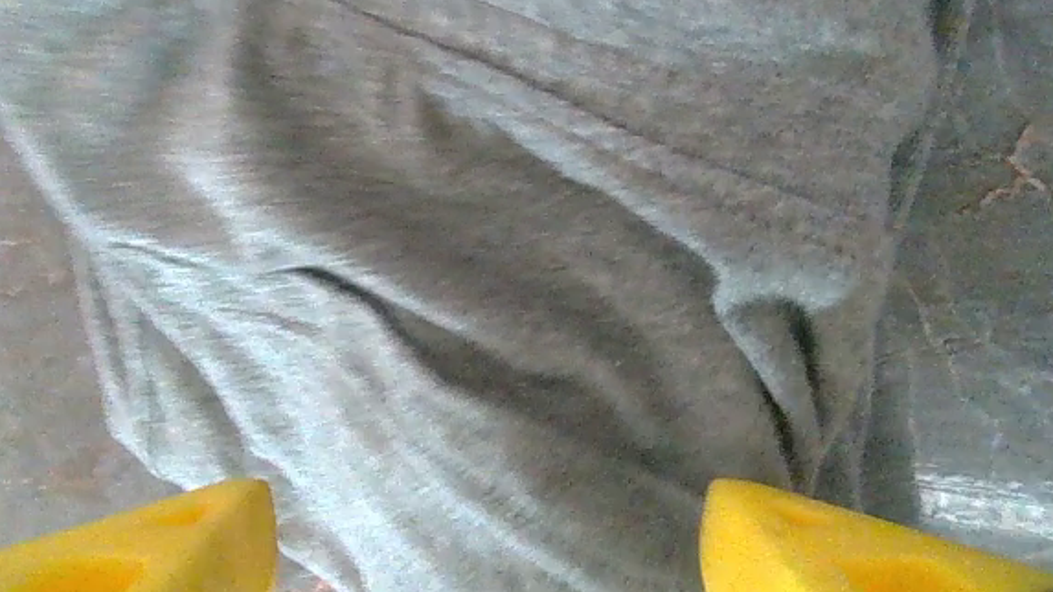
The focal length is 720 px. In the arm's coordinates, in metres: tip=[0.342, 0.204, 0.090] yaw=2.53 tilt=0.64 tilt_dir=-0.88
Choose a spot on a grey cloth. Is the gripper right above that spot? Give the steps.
Grey cloth: pixel (475, 148)
Spot straight below the gripper: (546, 465)
Error right in the picture ≈ -0.018 m
Error up in the picture ≈ 0.043 m
Picture right, in the arm's axes = (cos(yaw), sin(yaw)) = (cos(2.53), sin(2.53)) = (-0.819, 0.574)
Picture up, in the arm's axes = (-sin(yaw), cos(yaw)) = (-0.574, -0.819)
Move = error right × picture right + error up × picture up = -0.018 × (-0.819, 0.574) + 0.043 × (-0.574, -0.819) = (-0.010, -0.046) m
Target = tip + move = (0.342, 0.204) + (-0.010, -0.046) = (0.332, 0.158) m
Distance to move = √((-0.010)² + (-0.046)²) = 0.047 m
Lined up (within 0.02 m)? 0.047 ≥ 0.02, so no
